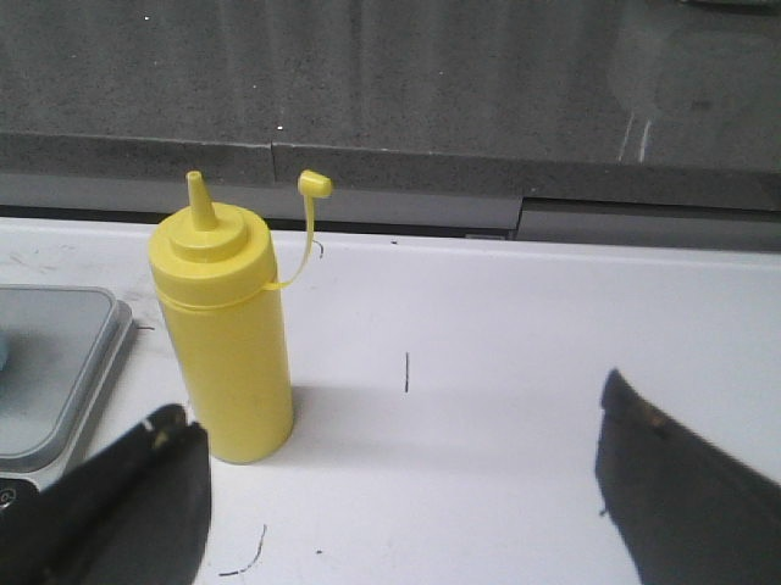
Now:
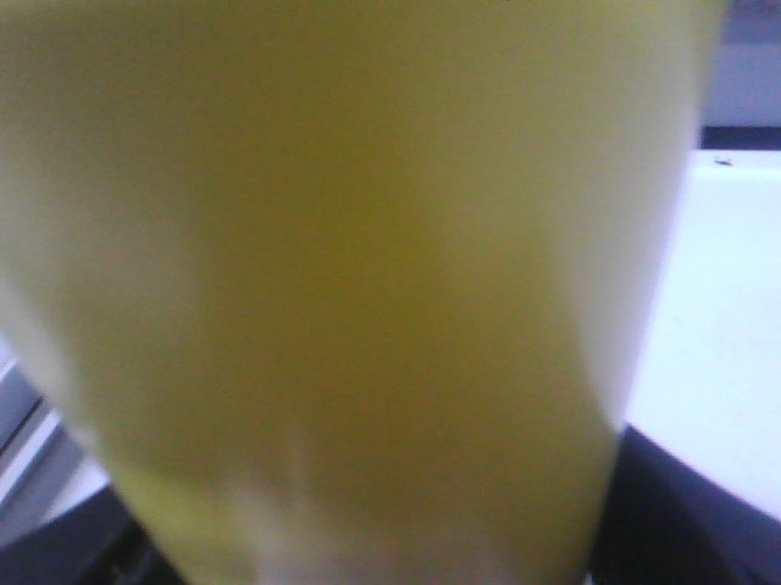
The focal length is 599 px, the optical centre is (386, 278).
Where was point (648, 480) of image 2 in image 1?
on the gripper
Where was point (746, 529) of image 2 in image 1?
on the gripper
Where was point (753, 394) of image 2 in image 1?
[379, 338]
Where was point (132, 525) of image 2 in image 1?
on the gripper
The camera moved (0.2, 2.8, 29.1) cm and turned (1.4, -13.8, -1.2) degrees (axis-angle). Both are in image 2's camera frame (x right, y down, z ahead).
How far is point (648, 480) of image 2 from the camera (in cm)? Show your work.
In image 1: it moves with the camera, so can't triangulate
Depth by eye ≈ 8.3 cm
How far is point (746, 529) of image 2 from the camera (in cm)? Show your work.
In image 1: it moves with the camera, so can't triangulate
Depth by eye ≈ 7.0 cm
